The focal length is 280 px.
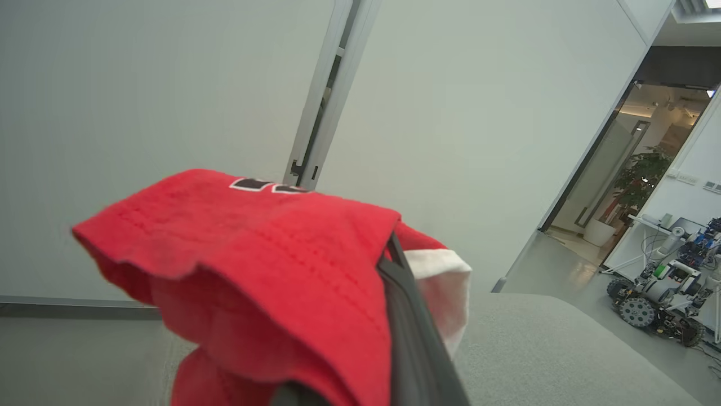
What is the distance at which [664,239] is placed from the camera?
2535mm

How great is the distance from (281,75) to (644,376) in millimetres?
1001

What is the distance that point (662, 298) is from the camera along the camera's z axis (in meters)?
1.831

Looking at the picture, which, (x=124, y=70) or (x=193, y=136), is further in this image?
(x=193, y=136)

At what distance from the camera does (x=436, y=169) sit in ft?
2.672

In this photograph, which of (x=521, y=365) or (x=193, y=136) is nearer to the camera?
(x=521, y=365)

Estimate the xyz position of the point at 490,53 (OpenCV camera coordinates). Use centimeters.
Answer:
(33.9, -38.6, 70.6)

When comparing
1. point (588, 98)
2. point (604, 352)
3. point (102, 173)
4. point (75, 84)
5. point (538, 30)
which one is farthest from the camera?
point (588, 98)

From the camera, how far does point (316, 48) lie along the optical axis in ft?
1.836

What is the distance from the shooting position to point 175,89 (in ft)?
1.631

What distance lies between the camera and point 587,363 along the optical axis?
1.733 feet

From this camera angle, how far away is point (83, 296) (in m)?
0.595

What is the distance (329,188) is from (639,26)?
1.195 m

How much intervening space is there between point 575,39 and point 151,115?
3.671 feet

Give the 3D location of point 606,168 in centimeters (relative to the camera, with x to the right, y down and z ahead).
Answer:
(360.5, -48.6, 391.2)

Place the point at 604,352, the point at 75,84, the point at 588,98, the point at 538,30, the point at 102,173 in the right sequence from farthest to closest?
1. the point at 588,98
2. the point at 538,30
3. the point at 604,352
4. the point at 102,173
5. the point at 75,84

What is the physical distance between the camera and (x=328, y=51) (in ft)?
1.871

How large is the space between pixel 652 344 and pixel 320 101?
9.030ft

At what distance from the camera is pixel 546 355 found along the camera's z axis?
0.504 metres

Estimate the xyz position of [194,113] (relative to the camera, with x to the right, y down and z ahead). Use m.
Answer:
(-0.321, -0.172, 0.526)

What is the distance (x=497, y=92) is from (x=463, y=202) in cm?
34.8

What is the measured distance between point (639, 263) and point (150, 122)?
4.063m

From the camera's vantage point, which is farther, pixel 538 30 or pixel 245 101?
pixel 538 30
